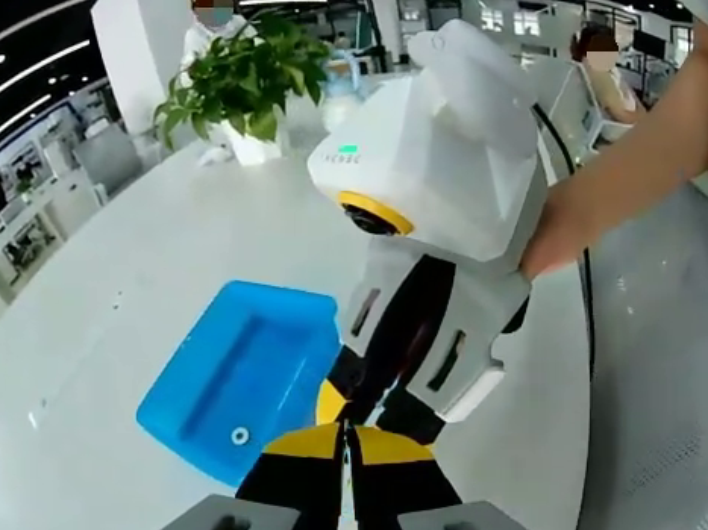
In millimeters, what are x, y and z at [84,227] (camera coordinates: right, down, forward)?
(-789, -112, 694)

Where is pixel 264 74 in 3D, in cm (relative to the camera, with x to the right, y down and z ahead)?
(-16.9, -36.1, 51.8)

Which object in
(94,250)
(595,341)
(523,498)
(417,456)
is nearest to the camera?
(417,456)

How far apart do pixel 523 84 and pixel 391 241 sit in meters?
0.106

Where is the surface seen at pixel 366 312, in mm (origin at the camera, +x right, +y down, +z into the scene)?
(6, 24, 161)

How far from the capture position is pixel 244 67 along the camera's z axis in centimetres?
48.4

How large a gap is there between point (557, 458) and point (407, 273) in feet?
0.627

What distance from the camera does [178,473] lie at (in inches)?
8.20

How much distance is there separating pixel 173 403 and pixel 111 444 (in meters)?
0.118

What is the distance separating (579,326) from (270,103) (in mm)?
603

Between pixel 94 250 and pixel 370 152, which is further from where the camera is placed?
pixel 94 250

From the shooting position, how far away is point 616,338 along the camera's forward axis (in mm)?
227

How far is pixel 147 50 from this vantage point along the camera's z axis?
71.04 inches

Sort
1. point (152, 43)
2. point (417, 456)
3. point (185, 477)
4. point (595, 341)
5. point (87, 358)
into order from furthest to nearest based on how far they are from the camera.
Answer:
point (152, 43), point (87, 358), point (595, 341), point (185, 477), point (417, 456)

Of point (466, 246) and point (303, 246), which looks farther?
point (303, 246)

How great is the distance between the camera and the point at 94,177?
1617 mm

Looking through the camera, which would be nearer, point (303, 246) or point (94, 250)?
point (303, 246)

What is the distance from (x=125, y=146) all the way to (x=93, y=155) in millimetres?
281

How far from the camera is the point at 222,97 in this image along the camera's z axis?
20.45 inches

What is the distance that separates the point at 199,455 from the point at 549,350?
0.310m

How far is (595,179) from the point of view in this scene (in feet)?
0.443

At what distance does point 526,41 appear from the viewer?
3645mm

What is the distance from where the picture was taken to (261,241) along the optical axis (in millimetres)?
443
